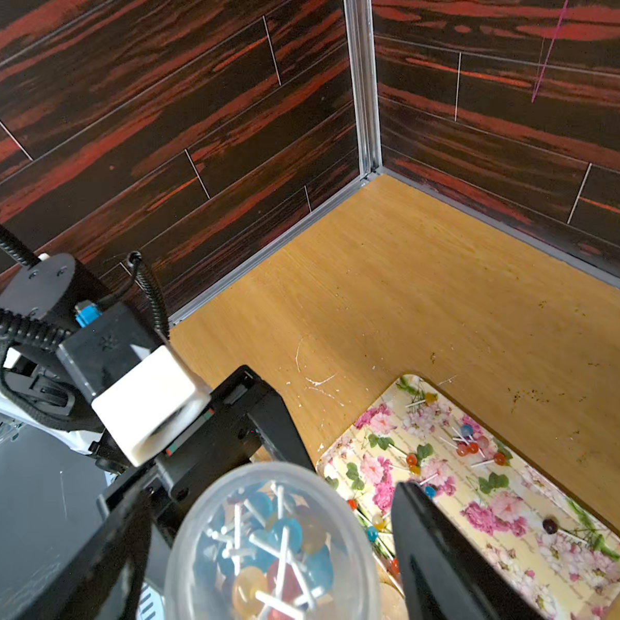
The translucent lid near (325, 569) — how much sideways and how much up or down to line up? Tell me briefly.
Roughly 16 millimeters right and 14 millimeters down.
